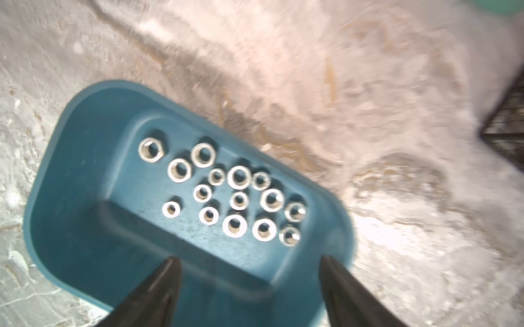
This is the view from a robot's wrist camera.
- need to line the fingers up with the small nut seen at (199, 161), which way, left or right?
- left
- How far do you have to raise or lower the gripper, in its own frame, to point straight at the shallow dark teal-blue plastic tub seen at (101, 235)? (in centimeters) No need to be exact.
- down: 5 centimetres
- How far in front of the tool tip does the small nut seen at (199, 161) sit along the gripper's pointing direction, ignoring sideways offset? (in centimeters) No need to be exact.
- 12 centimetres
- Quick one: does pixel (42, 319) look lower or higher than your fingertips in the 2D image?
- lower
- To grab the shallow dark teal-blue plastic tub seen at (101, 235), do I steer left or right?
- left
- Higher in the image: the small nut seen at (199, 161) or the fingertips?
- the small nut seen at (199, 161)
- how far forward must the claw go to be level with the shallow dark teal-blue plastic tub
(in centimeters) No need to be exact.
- 7 centimetres
